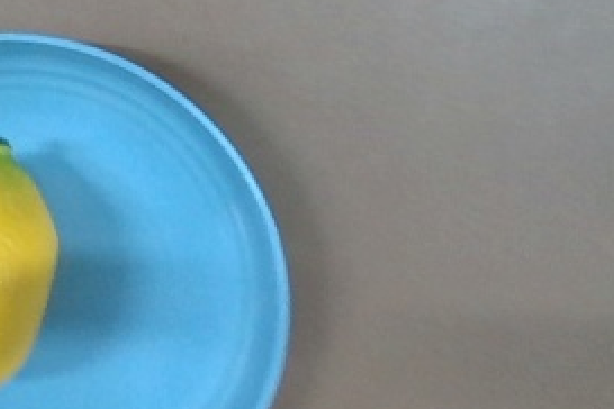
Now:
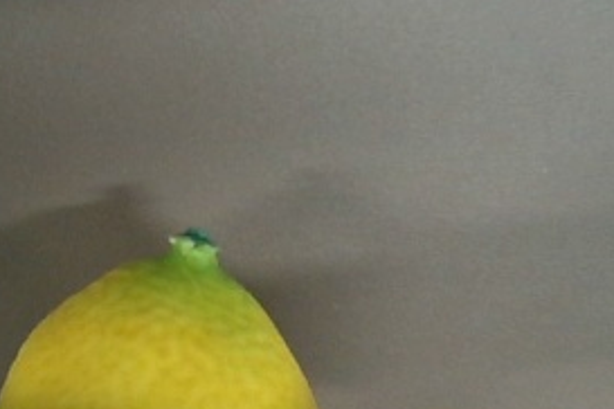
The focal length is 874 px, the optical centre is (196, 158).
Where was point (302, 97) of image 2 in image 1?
out of view
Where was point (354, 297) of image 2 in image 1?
out of view
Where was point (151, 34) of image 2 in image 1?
out of view
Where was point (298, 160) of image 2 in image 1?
out of view
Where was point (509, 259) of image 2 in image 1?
out of view
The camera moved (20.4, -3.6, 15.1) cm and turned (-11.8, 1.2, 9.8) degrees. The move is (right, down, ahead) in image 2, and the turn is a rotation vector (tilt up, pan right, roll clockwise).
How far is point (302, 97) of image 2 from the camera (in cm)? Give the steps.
Same point in image 1: out of view, so can't triangulate
Depth: about 17.9 cm
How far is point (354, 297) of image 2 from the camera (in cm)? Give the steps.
Same point in image 1: out of view, so can't triangulate
Depth: about 19.5 cm
